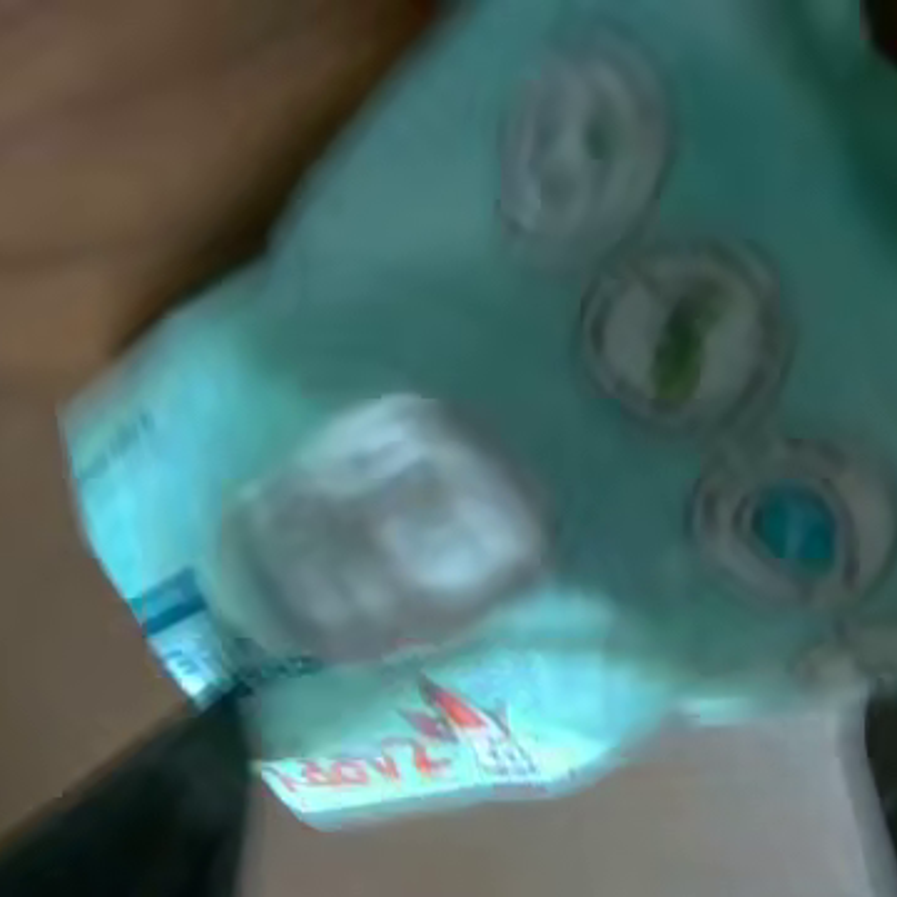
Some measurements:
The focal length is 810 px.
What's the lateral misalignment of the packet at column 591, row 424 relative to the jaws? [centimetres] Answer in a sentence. The TCP must translate sideways to align with the packet at column 591, row 424, by 0.6 centimeters to the right.
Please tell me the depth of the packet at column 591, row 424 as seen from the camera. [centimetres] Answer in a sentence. From the viewpoint of this photo, the packet at column 591, row 424 is 7.6 centimeters away.
